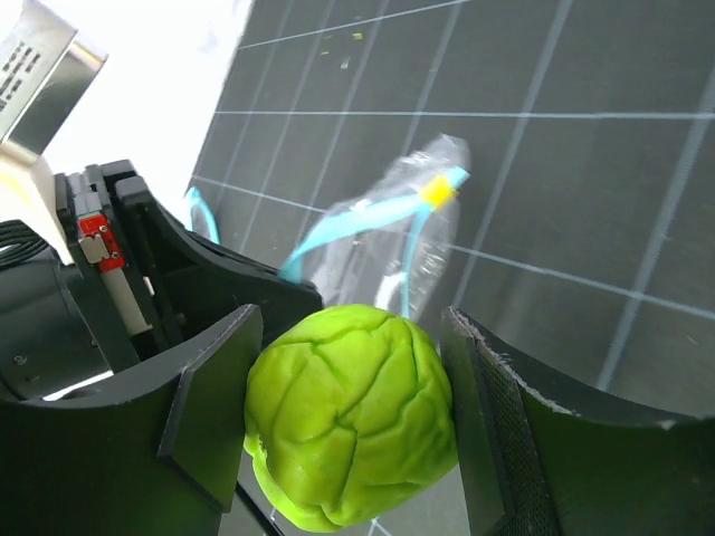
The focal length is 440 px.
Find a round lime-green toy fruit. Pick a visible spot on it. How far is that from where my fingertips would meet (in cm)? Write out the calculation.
Where the fingertips would meet: at (350, 320), depth ≈ 14.9 cm
Round lime-green toy fruit: at (351, 427), depth ≈ 10.7 cm
Ahead = object depth - fingertip depth = 10.7 - 14.9 = -4.2 cm
Right of the fingertips ≈ 0.1 cm
Down from the fingertips ≈ 2.1 cm
Total distance = √(ahead² + right² + down²) = √((-4.2)² + 0.1² + 2.1²) = 4.7 cm
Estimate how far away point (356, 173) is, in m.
0.429
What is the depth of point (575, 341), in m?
0.261
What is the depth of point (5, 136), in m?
0.122
